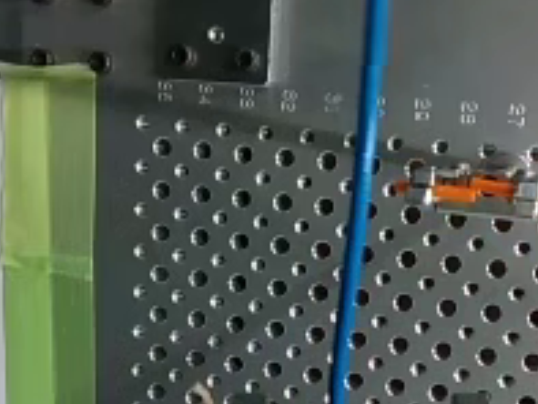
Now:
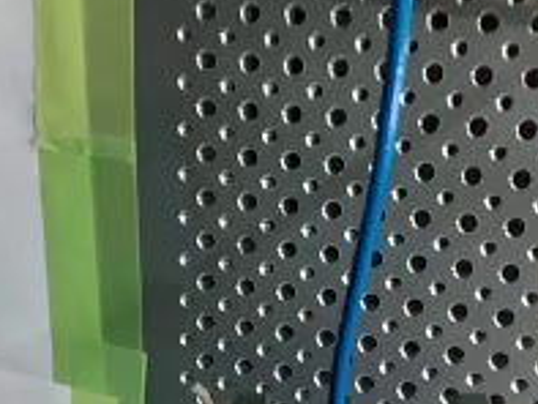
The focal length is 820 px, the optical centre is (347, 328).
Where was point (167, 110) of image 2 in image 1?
[124, 234]
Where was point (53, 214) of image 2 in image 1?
[13, 325]
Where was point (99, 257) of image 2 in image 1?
[56, 367]
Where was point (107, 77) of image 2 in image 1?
[69, 203]
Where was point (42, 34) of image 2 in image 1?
[9, 161]
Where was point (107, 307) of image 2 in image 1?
out of view
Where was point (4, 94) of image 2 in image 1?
out of view
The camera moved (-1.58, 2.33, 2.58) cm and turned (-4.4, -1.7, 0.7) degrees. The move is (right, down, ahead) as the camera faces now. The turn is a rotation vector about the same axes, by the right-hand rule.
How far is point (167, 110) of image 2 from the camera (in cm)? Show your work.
In image 1: (124, 234)
Lens distortion: small
With the camera's turn undone = (124, 234) rotated by (4.4, 1.7, -0.7) degrees = (146, 173)
Parallax in y = 173 - 110 = 63 px
Pixels from centre = 173 - 328 = -155 px
Depth = (focal length × move down - pixels from centre × move ahead) / parallax = (820 × 2.33 - (-155) × 2.58) / 63 = (1910.6 - (-399.9)) / 63 = 2310.5 / 63 = 36.7 cm
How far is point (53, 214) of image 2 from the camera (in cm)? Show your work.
In image 1: (13, 325)
Lens distortion: small
With the camera's turn undone = (13, 325) rotated by (4.4, 1.7, -0.7) degrees = (40, 266)
Parallax in y = 266 - 214 = 52 px
Pixels from centre = 266 - 328 = -62 px
Depth = (focal length × move down - pixels from centre × move ahead) / parallax = (820 × 2.33 - (-62) × 2.58) / 52 = (1910.6 - (-159.96)) / 52 = 2070.56 / 52 = 39.8 cm
